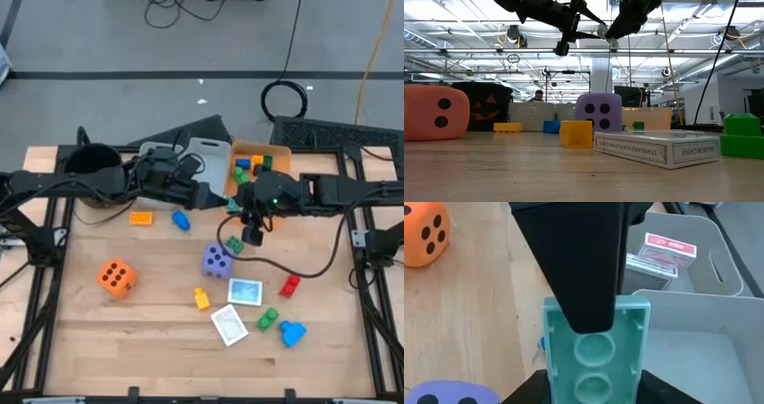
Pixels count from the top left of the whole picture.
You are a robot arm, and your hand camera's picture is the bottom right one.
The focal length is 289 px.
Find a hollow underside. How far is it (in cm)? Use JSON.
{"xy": [593, 384], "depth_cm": 9.7}
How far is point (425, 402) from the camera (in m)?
0.237
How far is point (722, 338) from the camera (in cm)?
41.0
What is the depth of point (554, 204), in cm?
7.1
